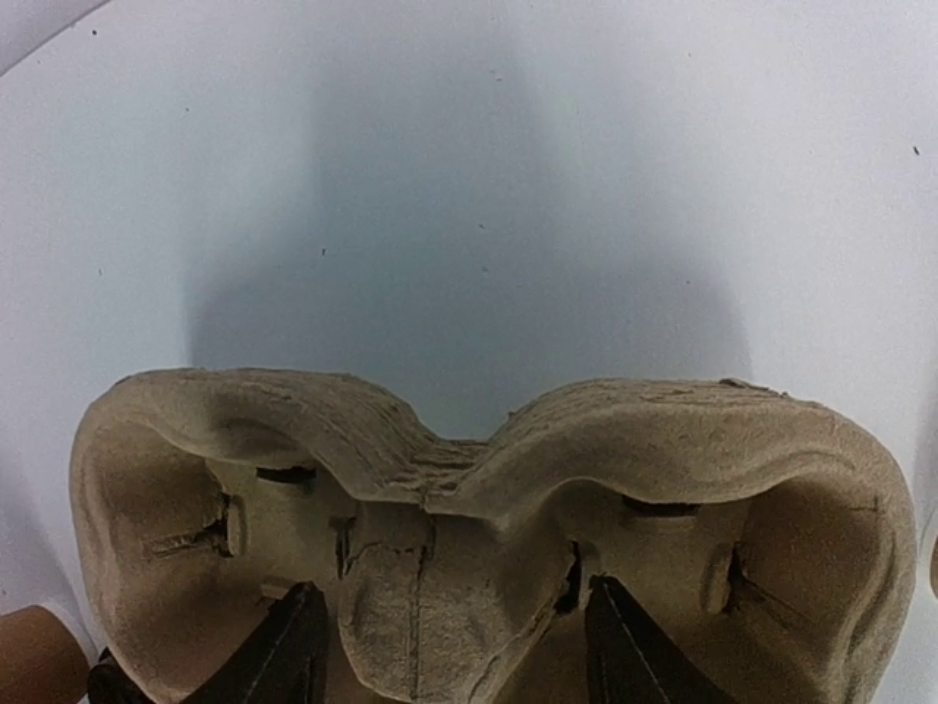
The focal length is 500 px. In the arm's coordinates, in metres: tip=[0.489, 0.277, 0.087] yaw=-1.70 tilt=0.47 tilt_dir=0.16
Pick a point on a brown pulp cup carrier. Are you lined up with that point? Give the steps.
Brown pulp cup carrier: at (226, 487)
Spot straight below the gripper: (455, 610)
Gap right in the picture ≈ -0.078 m
Gap up in the picture ≈ 0.011 m
Picture right, in the arm's axes = (cos(yaw), sin(yaw)) = (cos(-1.70), sin(-1.70)) = (-0.129, -0.992)
Picture up, in the arm's axes = (-sin(yaw), cos(yaw)) = (0.992, -0.129)
Move = gap right · picture right + gap up · picture up = -0.078 · (-0.129, -0.992) + 0.011 · (0.992, -0.129) = (0.021, 0.076) m
Goal = tip + move = (0.489, 0.277) + (0.021, 0.076) = (0.510, 0.353) m
Distance to move = √(0.021² + 0.076²) = 0.079 m
Lined up (within 0.02 m)? 0.079 ≥ 0.02, so no
